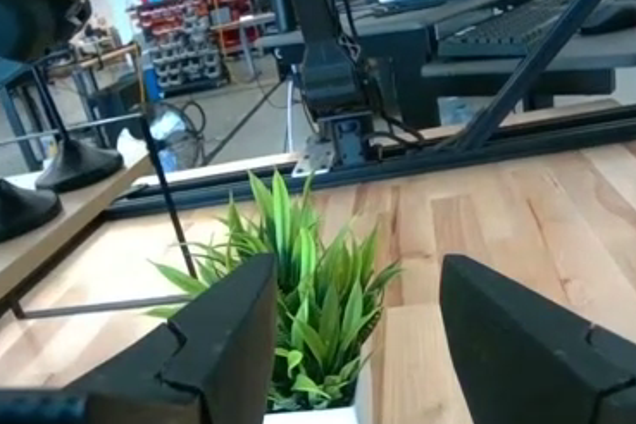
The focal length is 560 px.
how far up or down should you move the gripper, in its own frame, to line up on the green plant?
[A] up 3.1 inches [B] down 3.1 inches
[B] down 3.1 inches

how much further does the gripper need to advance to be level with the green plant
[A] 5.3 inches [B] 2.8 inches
[A] 5.3 inches

